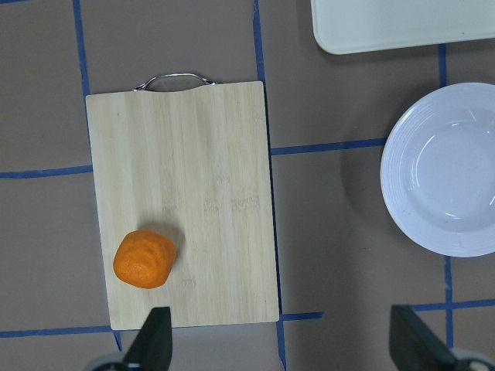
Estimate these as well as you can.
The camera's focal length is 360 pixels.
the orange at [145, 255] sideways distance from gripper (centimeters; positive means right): -14.0
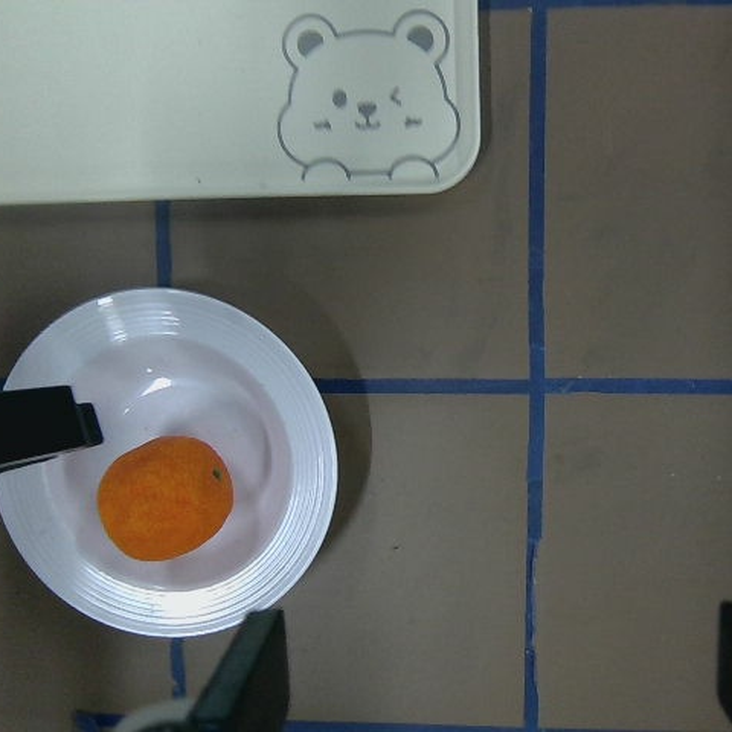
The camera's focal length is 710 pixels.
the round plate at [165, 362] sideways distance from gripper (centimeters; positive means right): -19.4
